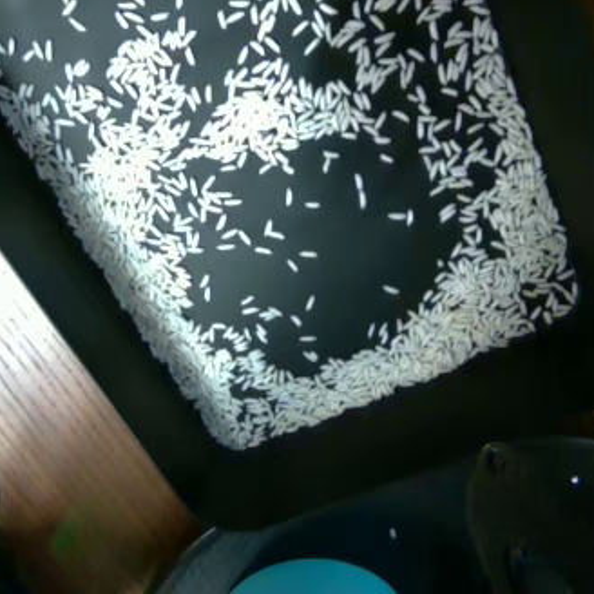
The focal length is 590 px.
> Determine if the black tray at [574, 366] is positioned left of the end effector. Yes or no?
no
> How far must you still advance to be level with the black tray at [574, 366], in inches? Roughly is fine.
5
